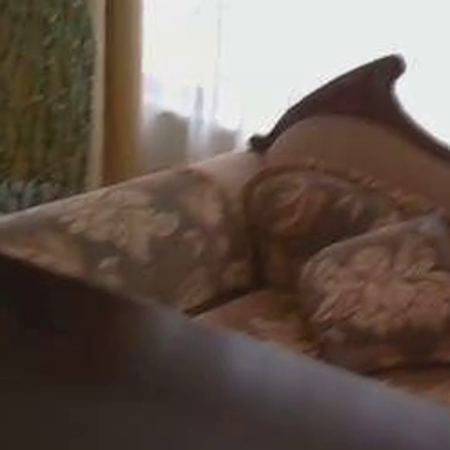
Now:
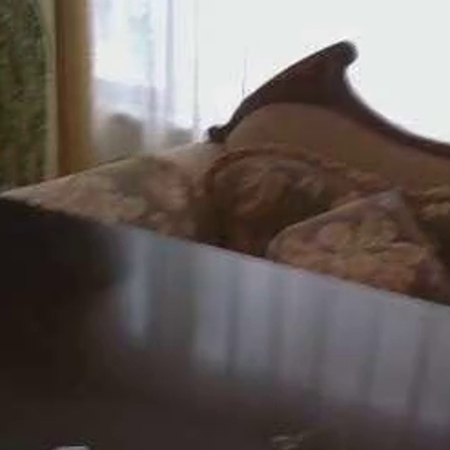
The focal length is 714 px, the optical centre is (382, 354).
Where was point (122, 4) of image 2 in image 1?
[174, 1]
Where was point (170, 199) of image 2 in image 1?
[205, 214]
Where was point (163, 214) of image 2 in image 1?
[196, 230]
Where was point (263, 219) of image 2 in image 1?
[300, 237]
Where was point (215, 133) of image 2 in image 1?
[257, 143]
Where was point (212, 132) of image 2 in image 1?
[254, 141]
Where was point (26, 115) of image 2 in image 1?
[71, 116]
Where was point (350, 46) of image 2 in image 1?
[399, 59]
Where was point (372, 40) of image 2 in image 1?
[424, 48]
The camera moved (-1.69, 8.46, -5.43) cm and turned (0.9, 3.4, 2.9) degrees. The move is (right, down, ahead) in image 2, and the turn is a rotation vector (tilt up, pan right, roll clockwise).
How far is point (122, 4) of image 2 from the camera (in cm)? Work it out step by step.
In image 1: (174, 1)
Lens distortion: too large to triangulate
Depth: about 239.4 cm
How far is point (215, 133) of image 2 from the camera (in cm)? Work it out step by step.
In image 1: (257, 143)
Lens distortion: small
Corrected for the turn = (257, 143) rotated by (-0.9, -3.4, -2.9) degrees = (203, 160)
Parallax in y = 160 - 133 = 27 px
Pixels from centre = 160 - 354 = -194 px
Depth = (focal length * move down - pixels from centre * move ahead) / parallax = (714 * 8.46 - (-194) * (-5.43)) / 27 = (6040.44 - 1053.42) / 27 = 4987.02 / 27 = 184.7 cm
